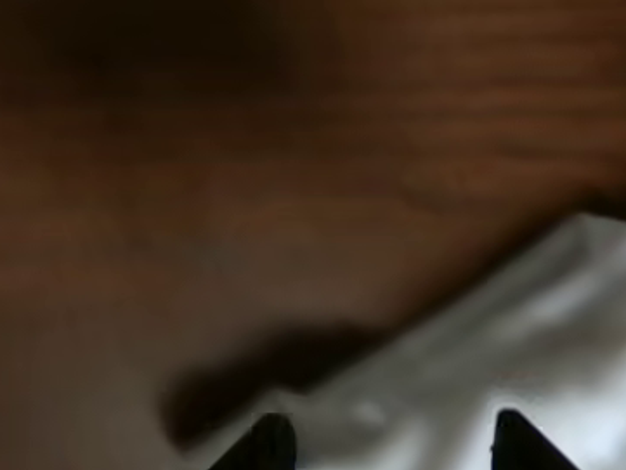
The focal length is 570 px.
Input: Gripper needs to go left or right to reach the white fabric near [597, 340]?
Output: Right.
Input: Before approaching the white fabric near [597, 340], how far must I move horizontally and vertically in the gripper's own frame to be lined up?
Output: 9 cm to the right / 7 cm down.
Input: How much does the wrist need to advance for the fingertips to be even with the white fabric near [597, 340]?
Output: 12 cm.
